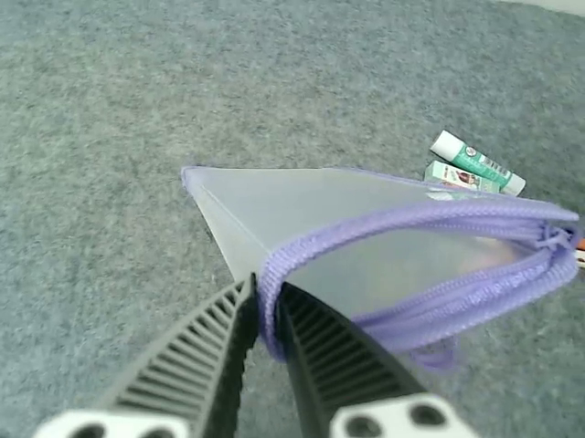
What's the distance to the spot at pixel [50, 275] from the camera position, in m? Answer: 0.267 metres.
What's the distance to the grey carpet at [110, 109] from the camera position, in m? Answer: 0.326 metres.
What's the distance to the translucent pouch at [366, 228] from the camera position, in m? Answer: 0.129 metres.
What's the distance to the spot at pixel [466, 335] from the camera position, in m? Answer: 0.303 metres.
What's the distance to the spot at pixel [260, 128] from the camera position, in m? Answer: 0.345 metres.
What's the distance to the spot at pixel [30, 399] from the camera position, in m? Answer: 0.238 metres.
